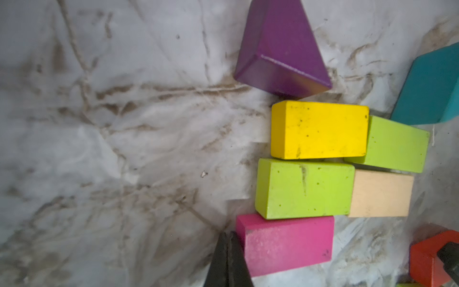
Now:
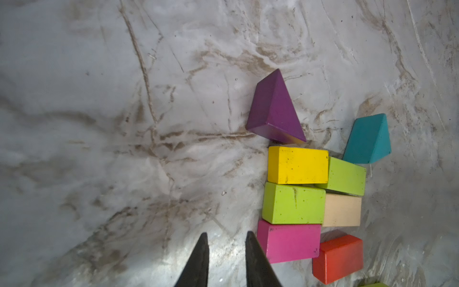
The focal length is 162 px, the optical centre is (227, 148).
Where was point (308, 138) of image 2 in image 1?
[335, 91]
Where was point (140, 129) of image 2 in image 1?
[62, 82]
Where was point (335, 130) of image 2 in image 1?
[380, 77]
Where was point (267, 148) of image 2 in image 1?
[270, 107]
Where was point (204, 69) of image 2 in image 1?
out of view
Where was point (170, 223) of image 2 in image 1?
[127, 217]
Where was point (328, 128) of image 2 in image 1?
[370, 74]
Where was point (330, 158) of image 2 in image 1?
[372, 118]
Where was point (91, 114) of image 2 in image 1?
out of view
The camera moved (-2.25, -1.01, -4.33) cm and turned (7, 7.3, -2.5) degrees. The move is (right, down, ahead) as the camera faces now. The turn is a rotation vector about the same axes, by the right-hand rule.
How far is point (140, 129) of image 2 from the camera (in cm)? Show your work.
Match in image 1: (62, 82)
Lens distortion: small
With the camera's turn undone = (62, 82) rotated by (-7, -7.3, 2.5) degrees = (27, 88)
Disparity in x = 27 − 140 = -113 px
Pixels from centre = 27 − 227 = -200 px
Depth = (focal length × move right − pixels from centre × move ahead) / disparity = (162 × (-2.25) − (-200) × (-4.33)) / (-113) = (-364.5 − 866) / (-113) = -1230.5 / (-113) = 10.9 cm
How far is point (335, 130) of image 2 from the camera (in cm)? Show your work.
Match in image 1: (380, 77)
Lens distortion: small, but non-square pixels can throw off triangulation
Estimated depth ≈ 18.3 cm
